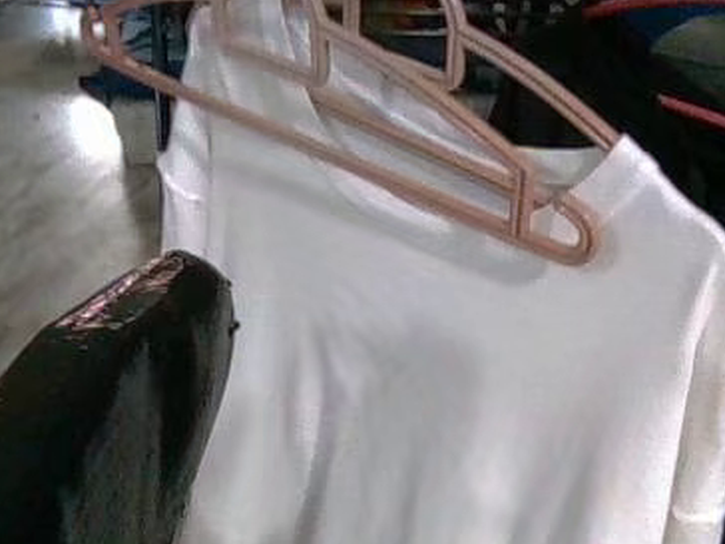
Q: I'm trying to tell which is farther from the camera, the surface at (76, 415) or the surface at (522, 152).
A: surface at (522, 152)
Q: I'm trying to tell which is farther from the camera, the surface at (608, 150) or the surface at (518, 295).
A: surface at (518, 295)
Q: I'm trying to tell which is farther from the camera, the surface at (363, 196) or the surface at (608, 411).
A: surface at (363, 196)
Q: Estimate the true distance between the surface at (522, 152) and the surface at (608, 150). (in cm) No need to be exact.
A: 4
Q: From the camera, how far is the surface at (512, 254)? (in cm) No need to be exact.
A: 39
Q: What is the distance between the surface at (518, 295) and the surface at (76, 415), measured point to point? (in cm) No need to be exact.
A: 34
